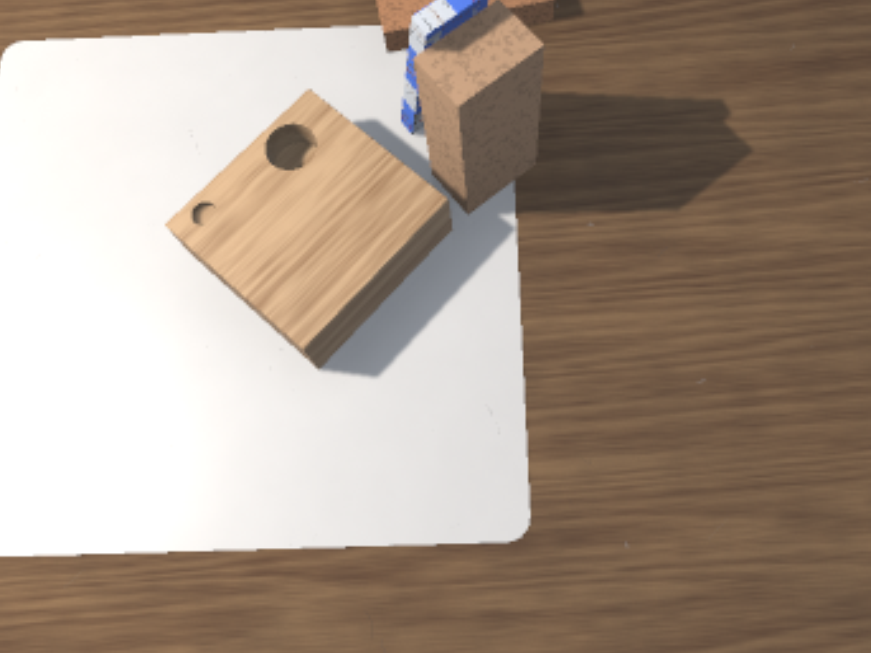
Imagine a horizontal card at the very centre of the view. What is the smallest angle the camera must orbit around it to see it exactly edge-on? Roughly 72 degrees
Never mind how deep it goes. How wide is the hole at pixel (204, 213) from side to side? Roughly 0.017 m
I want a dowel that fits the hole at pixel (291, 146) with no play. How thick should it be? Roughly 0.035 m
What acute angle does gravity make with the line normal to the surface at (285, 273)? Roughly 0 degrees
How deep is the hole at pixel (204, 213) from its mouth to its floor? Roughly 0.006 m
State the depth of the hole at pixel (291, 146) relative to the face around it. Roughly 0.026 m
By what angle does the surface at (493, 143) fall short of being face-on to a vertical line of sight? Roughly 90 degrees
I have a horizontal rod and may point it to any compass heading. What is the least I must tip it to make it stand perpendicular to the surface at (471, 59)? Roughly 90 degrees
